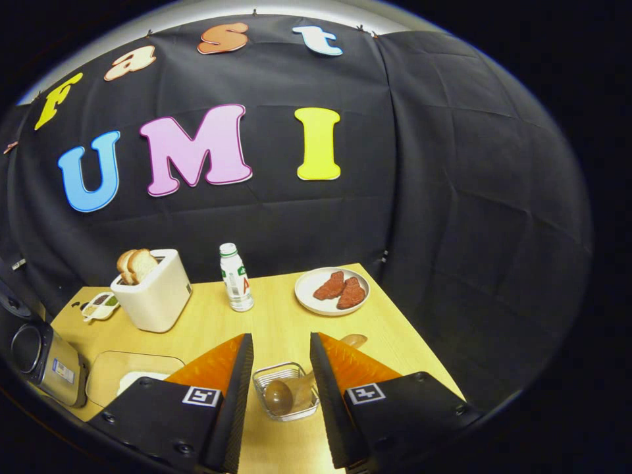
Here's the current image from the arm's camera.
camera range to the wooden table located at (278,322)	46.7 centimetres
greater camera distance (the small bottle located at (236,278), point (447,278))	point (447,278)
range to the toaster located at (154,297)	35.2 centimetres
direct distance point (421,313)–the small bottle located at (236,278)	79.7 centimetres
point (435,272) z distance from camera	75.2 centimetres
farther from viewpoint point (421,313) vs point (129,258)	point (421,313)
